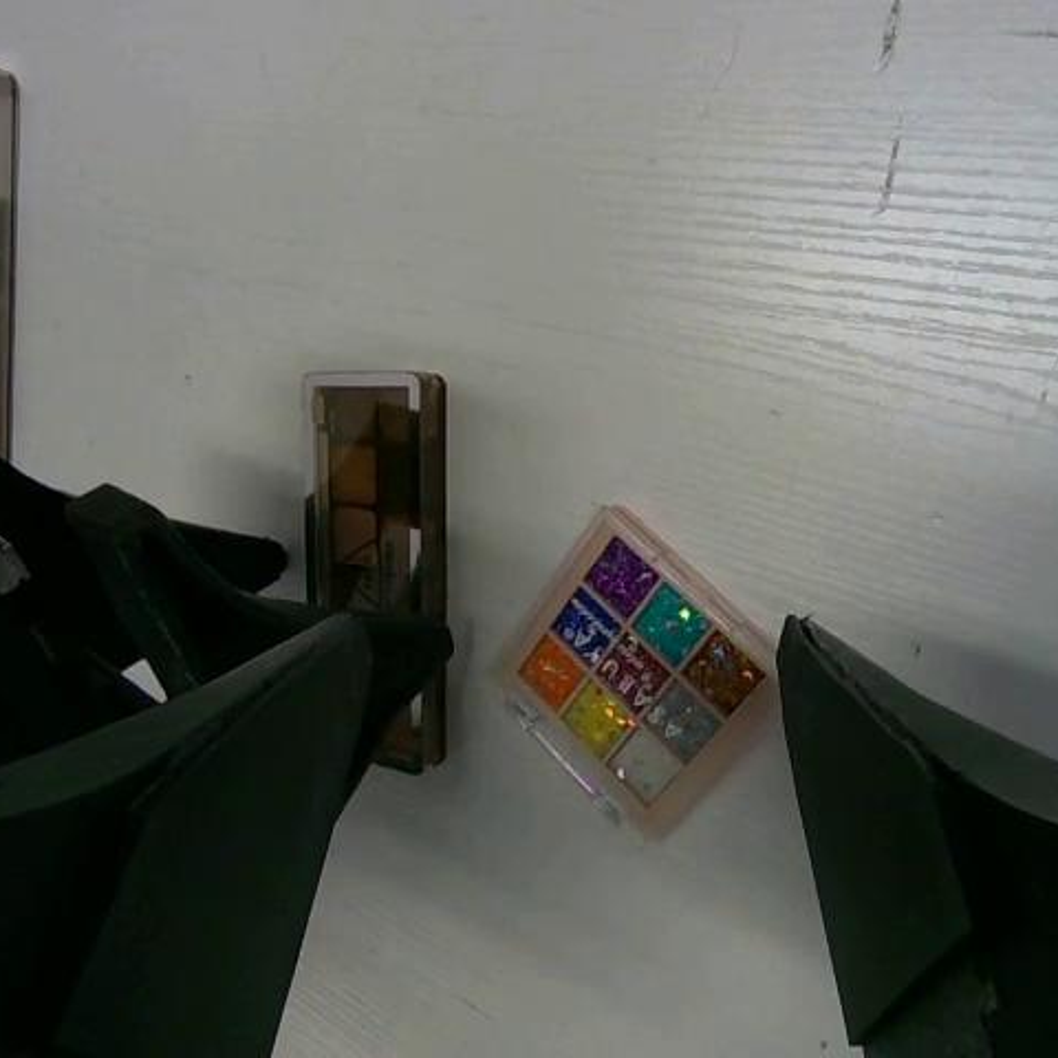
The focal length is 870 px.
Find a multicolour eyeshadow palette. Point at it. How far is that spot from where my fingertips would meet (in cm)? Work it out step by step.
Where the fingertips would meet: at (572, 638), depth ≈ 14.9 cm
Multicolour eyeshadow palette: at (644, 673), depth ≈ 24.0 cm
Ahead = object depth − fingertip depth = 24.0 − 14.9 = 9.1 cm
Right of the fingertips ≈ 1.6 cm
Down from the fingertips ≈ 2.0 cm
Total distance = √(ahead² + right² + down²) = √(9.1² + 1.6² + 2.0²) = 9.5 cm
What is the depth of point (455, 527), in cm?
27.4
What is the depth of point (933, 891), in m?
0.082
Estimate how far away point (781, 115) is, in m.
0.211
